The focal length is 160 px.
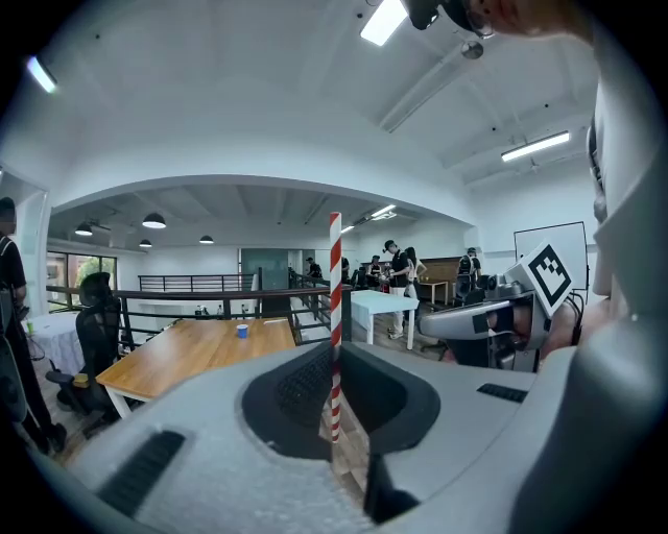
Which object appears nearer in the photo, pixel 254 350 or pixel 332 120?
pixel 254 350

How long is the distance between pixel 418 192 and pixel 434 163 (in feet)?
3.767

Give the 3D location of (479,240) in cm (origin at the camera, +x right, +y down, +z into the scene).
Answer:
(361.0, -62.5, 307.2)

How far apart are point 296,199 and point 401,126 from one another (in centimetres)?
404.3

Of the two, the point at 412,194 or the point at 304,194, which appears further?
the point at 304,194

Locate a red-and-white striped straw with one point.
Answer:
(335, 304)

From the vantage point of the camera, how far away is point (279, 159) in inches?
59.68

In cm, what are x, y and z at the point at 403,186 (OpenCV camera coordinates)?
(106.7, -123.0, 217.1)

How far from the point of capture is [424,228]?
4906mm

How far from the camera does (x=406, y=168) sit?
2.240 m

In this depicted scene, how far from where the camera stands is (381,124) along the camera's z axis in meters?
2.004

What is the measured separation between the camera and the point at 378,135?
204.5cm

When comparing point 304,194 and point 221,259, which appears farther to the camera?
point 221,259

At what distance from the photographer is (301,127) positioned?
1.618 m

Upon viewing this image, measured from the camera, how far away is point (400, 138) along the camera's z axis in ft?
7.291

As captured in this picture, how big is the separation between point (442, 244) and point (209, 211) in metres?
8.445

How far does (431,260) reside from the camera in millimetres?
4739

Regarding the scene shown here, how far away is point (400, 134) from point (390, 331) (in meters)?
3.576
